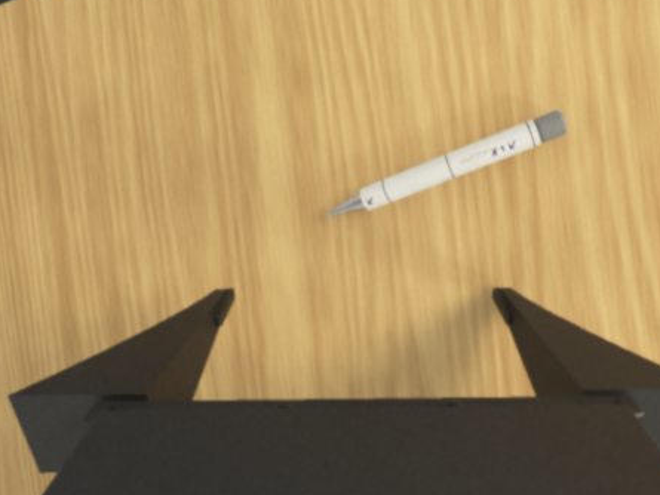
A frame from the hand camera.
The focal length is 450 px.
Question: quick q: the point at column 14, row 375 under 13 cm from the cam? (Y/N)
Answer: N.

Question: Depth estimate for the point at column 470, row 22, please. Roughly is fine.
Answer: 15 cm.

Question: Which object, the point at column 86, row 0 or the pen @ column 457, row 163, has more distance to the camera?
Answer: The point at column 86, row 0.

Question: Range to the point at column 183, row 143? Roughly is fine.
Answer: 20 cm.

